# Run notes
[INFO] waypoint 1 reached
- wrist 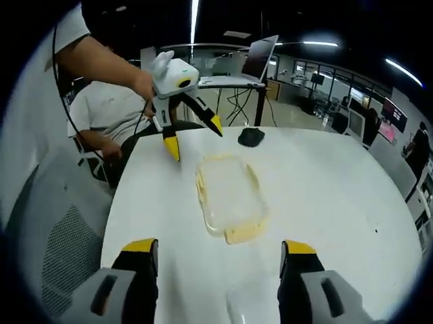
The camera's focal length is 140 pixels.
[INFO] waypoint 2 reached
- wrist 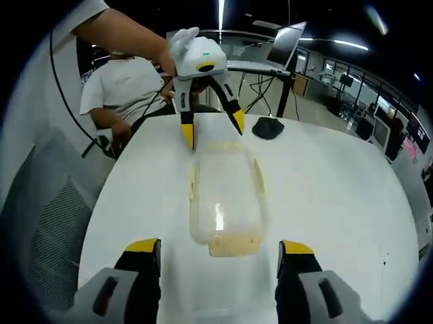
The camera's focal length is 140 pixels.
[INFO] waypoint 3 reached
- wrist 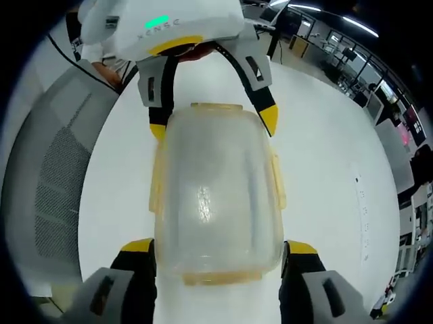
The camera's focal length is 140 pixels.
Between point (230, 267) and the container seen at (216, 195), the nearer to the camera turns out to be point (230, 267).
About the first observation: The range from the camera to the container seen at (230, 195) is 257mm.
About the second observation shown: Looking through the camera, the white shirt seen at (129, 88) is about 558mm away.
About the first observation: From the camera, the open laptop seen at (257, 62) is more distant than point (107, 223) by 300mm.
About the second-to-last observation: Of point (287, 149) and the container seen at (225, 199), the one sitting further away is point (287, 149).
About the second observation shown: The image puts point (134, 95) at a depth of 575mm.
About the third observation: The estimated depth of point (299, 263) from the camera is 61mm.
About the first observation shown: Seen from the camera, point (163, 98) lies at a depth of 232mm.
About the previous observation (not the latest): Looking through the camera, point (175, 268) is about 138mm away.
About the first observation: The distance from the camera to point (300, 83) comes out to 3249mm.
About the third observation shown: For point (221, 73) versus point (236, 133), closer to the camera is point (236, 133).
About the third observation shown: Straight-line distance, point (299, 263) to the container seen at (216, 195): 110mm.
